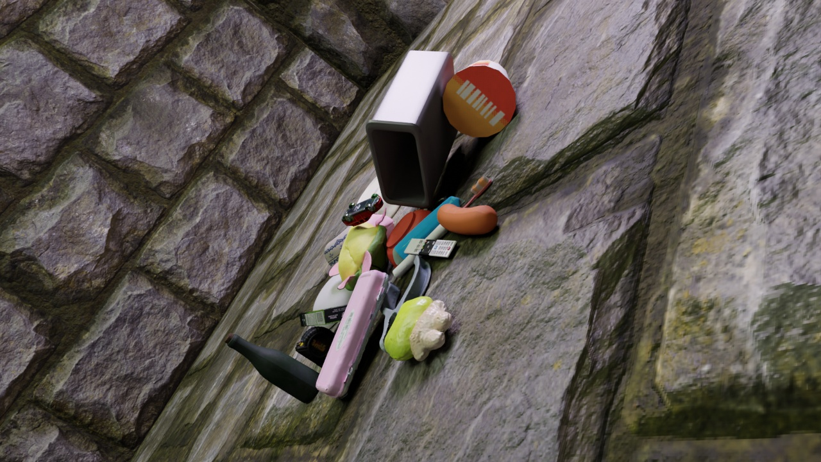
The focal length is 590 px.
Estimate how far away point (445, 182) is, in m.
1.05
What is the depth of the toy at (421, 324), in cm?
74.0
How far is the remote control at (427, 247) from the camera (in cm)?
90.7
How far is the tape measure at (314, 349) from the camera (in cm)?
103.2
